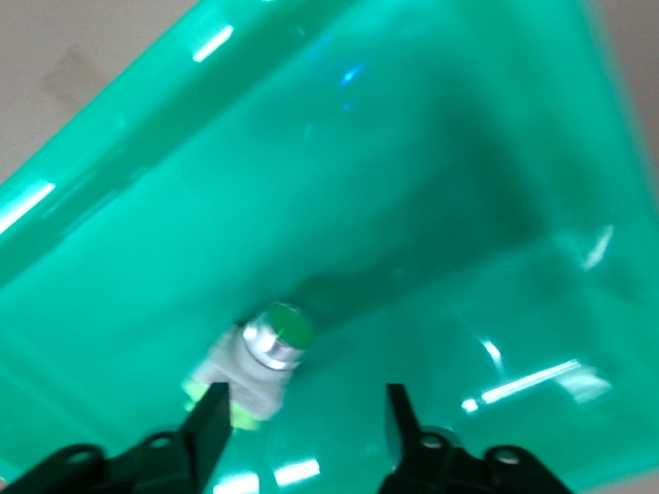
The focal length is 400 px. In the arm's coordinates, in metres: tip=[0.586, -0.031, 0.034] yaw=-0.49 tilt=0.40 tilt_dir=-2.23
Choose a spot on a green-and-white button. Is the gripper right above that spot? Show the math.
Green-and-white button: pixel (264, 355)
Where the gripper would land: (317, 335)
Error right in the image ≈ -0.023 m
Error up in the image ≈ 0.006 m (measured in the arm's xy plane; from this camera angle, the point appears below the landing spot)
Image right, in the arm's axes = (cos(yaw), sin(yaw)) = (cos(-0.49), sin(-0.49)) = (0.882, -0.471)
Image up, in the arm's axes = (-sin(yaw), cos(yaw)) = (0.471, 0.882)
Move = error right * image right + error up * image up = -0.023 * (0.882, -0.471) + 0.006 * (0.471, 0.882) = (-0.017, 0.016) m
New position = tip + move = (0.586, -0.031) + (-0.017, 0.016) = (0.569, -0.015) m
Length of the move = sqrt((-0.017)^2 + 0.016^2) = 0.023 m
Lined up (within 0.02 m)? 0.023 >= 0.02, so no
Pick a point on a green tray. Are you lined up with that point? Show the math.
Green tray: pixel (434, 155)
Where the gripper would land: (317, 335)
Error right in the image ≈ 0.049 m
Error up in the image ≈ 0.091 m
Image right, in the arm's axes = (cos(yaw), sin(yaw)) = (cos(-0.49), sin(-0.49)) = (0.882, -0.471)
Image up, in the arm's axes = (-sin(yaw), cos(yaw)) = (0.471, 0.882)
Move = error right * image right + error up * image up = 0.049 * (0.882, -0.471) + 0.091 * (0.471, 0.882) = (0.086, 0.057) m
New position = tip + move = (0.586, -0.031) + (0.086, 0.057) = (0.672, 0.026) m
Length of the move = sqrt(0.086^2 + 0.057^2) = 0.103 m
Lined up (within 0.02 m)? 0.103 >= 0.02, so no
